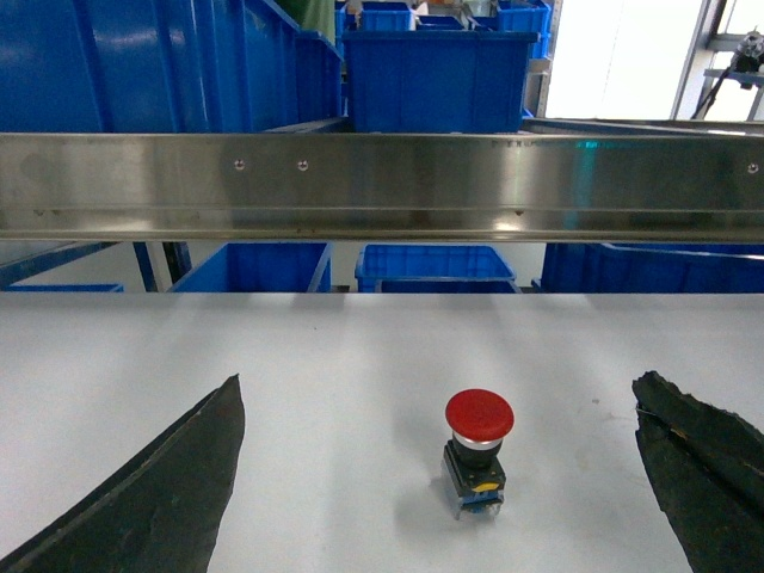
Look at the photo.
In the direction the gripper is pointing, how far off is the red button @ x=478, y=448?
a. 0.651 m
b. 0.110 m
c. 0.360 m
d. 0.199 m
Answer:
b.
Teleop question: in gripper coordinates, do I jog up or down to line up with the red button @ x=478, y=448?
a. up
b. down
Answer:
b.
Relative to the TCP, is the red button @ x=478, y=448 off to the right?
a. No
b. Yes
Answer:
b.
